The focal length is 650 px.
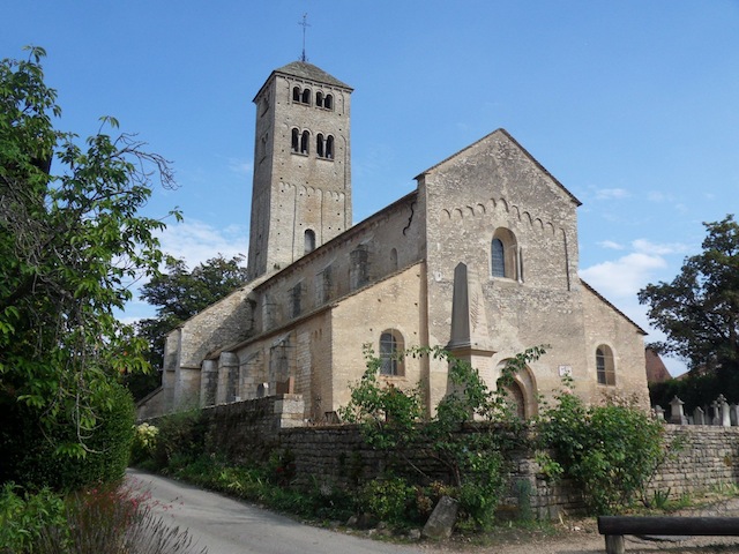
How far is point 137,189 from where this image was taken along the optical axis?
7781 millimetres

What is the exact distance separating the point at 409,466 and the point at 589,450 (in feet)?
10.2

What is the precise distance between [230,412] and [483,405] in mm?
9002

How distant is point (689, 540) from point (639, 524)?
6.23 feet

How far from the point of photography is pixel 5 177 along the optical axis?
762 cm

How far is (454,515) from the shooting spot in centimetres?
1023

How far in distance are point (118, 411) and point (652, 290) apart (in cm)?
3319

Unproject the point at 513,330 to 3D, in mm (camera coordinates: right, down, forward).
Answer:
(5338, 1994, 24219)

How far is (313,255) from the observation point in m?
31.7

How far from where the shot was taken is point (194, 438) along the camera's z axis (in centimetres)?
1991

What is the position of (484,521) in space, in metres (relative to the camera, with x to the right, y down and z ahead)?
(1.81, 3.84, 10.27)

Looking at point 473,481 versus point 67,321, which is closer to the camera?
point 67,321

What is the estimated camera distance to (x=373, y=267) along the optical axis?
87.0 ft

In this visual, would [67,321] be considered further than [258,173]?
No

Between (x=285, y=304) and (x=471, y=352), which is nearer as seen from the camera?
(x=471, y=352)

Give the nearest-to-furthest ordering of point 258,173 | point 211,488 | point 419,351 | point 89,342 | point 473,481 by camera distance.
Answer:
point 89,342 < point 473,481 < point 419,351 < point 211,488 < point 258,173

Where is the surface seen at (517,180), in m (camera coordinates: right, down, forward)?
(5.93, -3.85, 26.05)

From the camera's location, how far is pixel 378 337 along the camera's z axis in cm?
2188

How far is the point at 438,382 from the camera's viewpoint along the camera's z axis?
72.4ft

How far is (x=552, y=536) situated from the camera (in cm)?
1010

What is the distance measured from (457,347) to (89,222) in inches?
359

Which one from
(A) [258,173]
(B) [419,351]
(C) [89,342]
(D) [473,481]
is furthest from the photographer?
(A) [258,173]

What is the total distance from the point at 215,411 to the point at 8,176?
12360 mm
